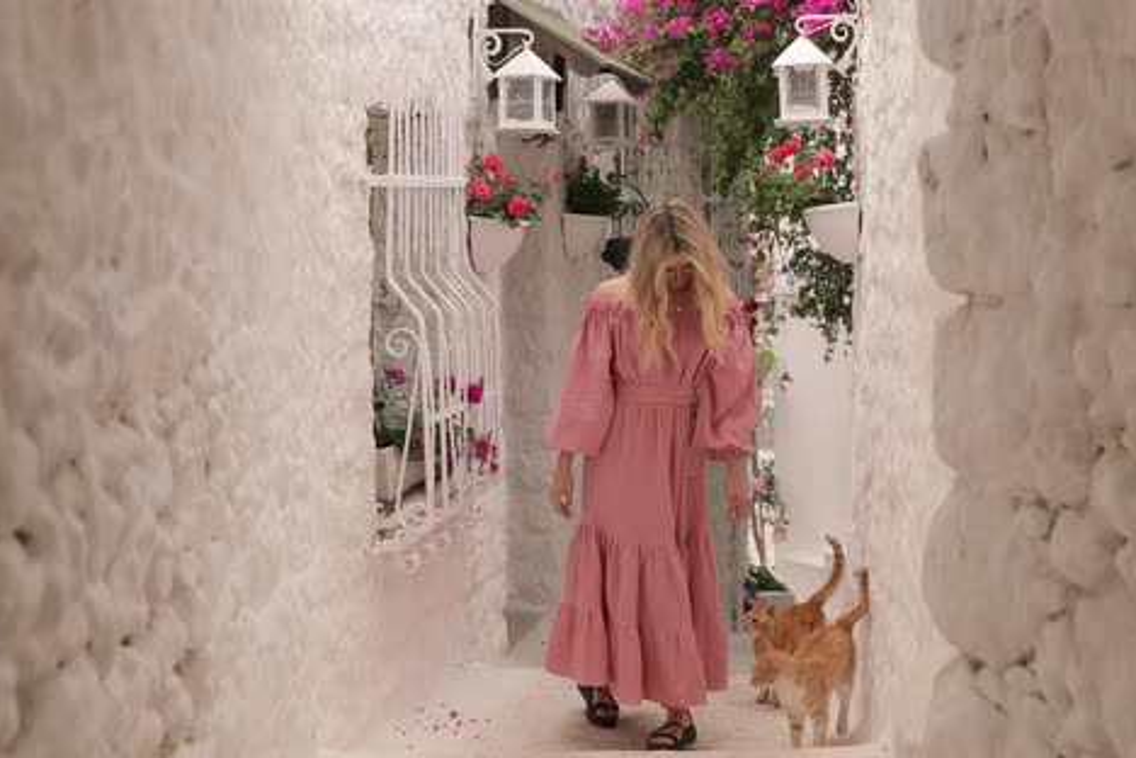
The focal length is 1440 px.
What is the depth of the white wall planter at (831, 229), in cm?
470.3
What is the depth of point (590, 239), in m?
7.164
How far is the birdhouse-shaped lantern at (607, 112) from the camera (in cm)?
682.4
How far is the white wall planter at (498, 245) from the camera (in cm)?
538.7
